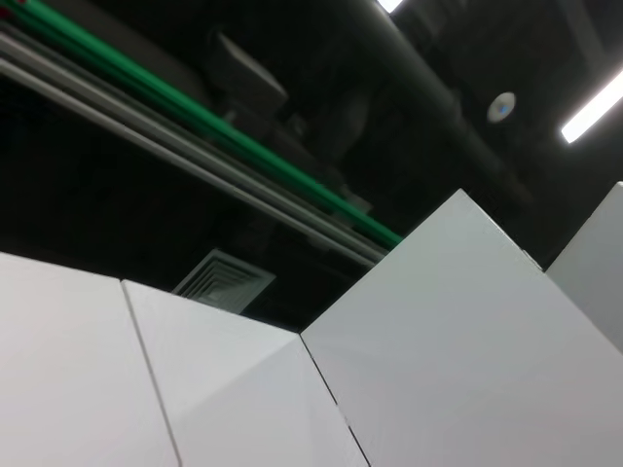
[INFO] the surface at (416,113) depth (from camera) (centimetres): 342.7
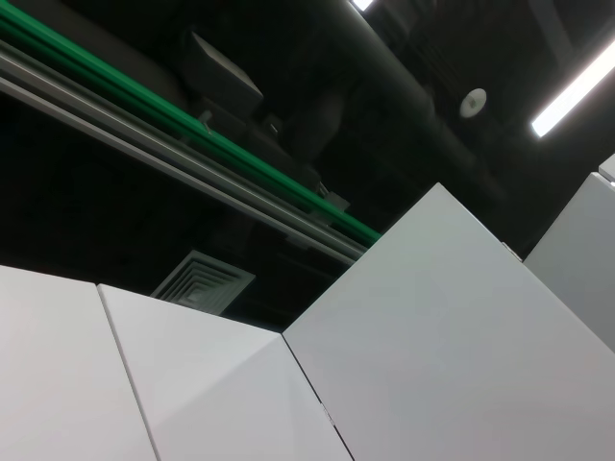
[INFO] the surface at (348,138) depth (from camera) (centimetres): 354.6
